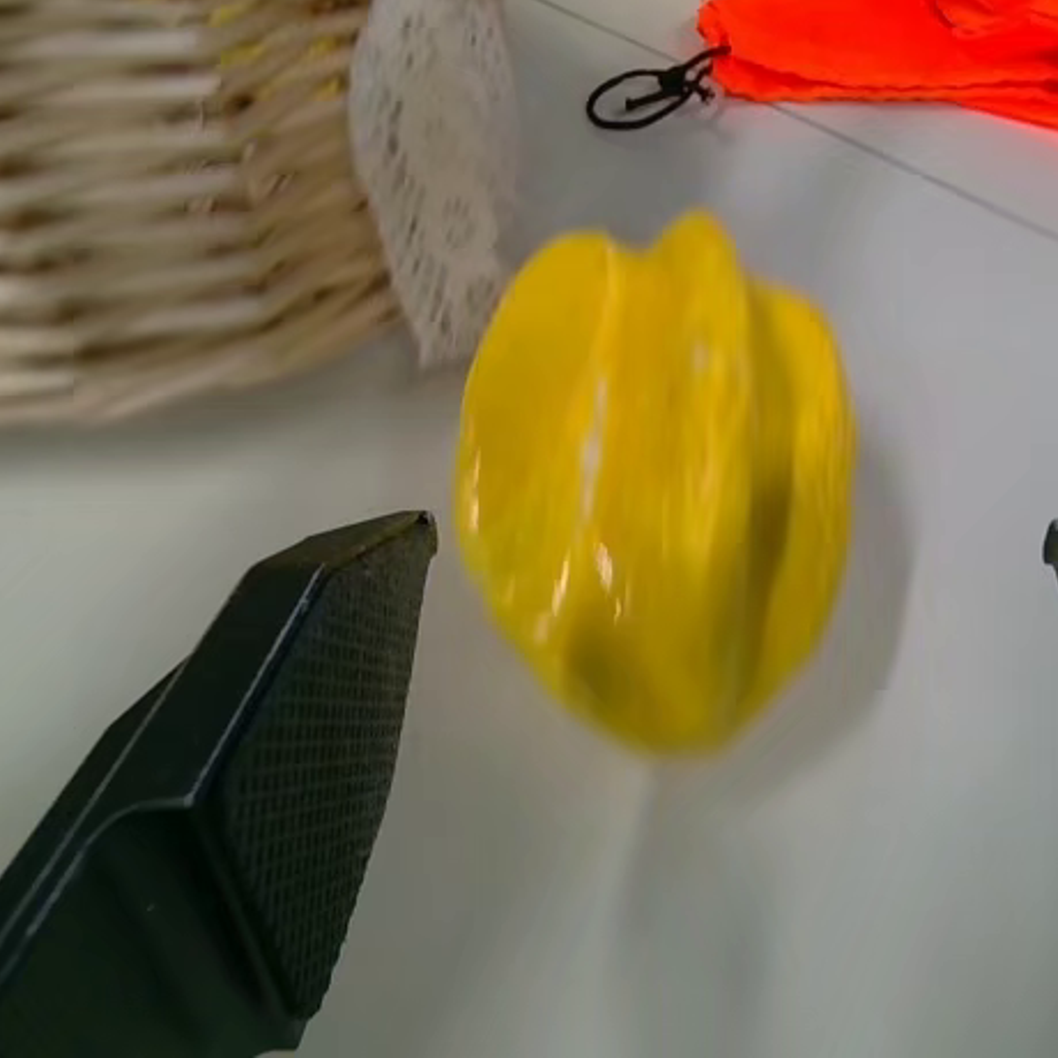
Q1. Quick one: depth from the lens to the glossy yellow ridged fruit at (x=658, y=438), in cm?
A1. 14.4 centimetres

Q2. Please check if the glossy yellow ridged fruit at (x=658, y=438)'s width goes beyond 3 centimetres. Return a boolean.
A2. True

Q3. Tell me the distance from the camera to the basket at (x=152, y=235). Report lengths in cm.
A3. 15.4 centimetres

